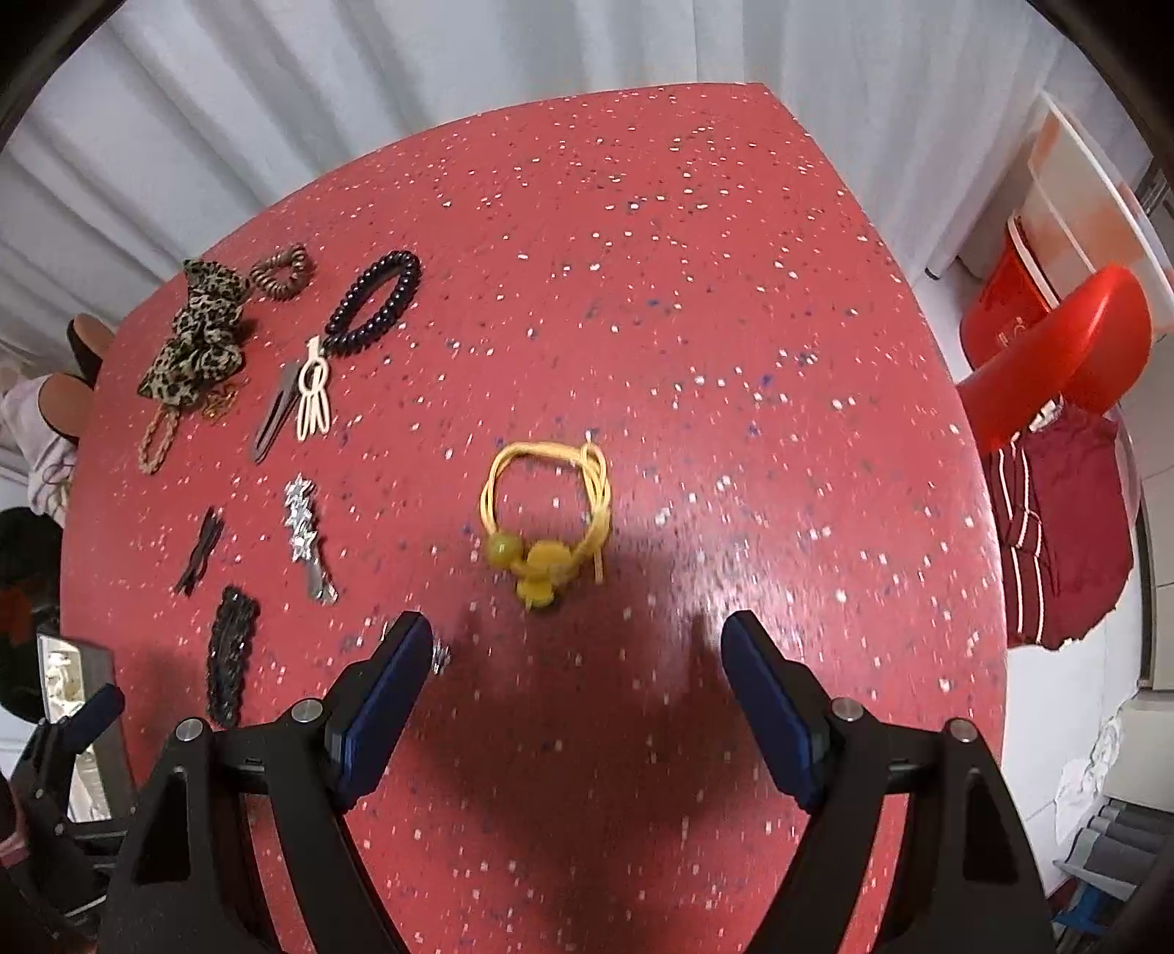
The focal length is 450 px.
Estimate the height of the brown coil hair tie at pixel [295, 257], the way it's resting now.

~1.9 centimetres

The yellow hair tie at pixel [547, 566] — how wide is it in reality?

~4.6 centimetres

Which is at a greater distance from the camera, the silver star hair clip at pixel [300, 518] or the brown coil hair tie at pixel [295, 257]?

The brown coil hair tie

